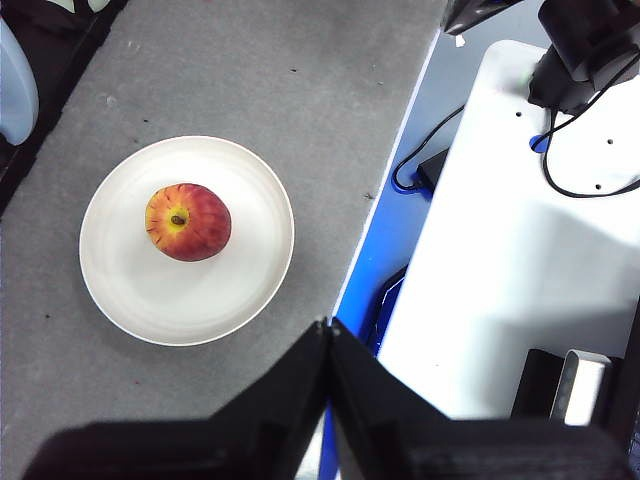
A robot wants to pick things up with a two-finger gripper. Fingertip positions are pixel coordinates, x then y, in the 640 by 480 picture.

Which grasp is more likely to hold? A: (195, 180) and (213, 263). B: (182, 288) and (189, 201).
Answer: A

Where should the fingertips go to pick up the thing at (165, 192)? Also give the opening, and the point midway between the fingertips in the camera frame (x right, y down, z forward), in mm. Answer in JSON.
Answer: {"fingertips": [[158, 263], [224, 187]], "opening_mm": 90, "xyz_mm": [-123, -14, 412]}

